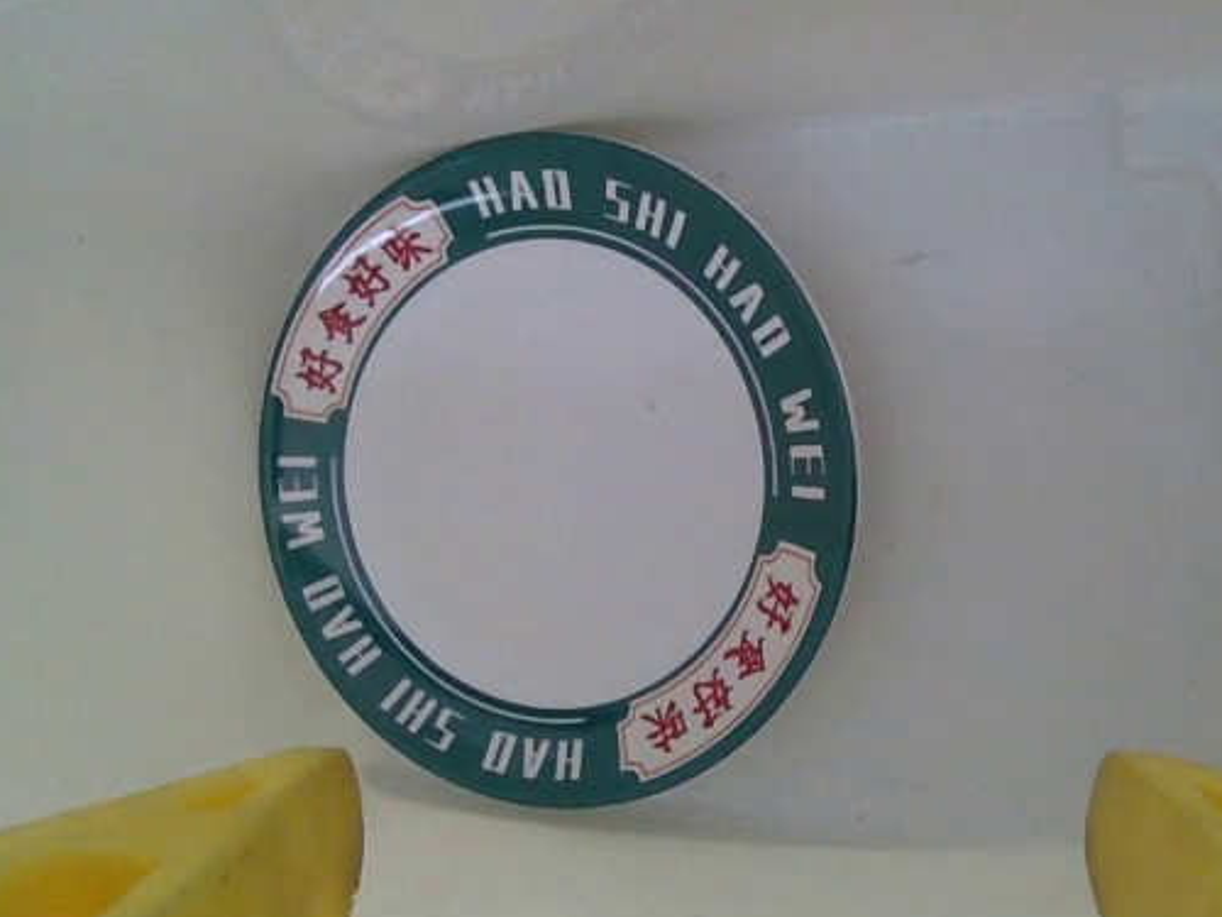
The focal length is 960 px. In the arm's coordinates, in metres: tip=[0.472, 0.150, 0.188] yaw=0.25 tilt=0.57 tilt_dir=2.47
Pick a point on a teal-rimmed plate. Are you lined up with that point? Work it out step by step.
Teal-rimmed plate: pixel (546, 458)
Where the gripper would land: (953, 570)
Error right in the image ≈ -0.107 m
Error up in the image ≈ 0.028 m
Image right, in the arm's axes = (cos(yaw), sin(yaw)) = (cos(0.25), sin(0.25)) = (0.969, 0.247)
Image up, in the arm's axes = (-sin(yaw), cos(yaw)) = (-0.247, 0.969)
Move = error right × image right + error up × image up = -0.107 × (0.969, 0.247) + 0.028 × (-0.247, 0.969) = (-0.111, 0.001) m
Target = tip + move = (0.472, 0.150) + (-0.111, 0.001) = (0.361, 0.151) m
Length of the move = √((-0.111)² + 0.001²) = 0.111 m
Lined up (within 0.02 m)? 0.111 ≥ 0.02, so no
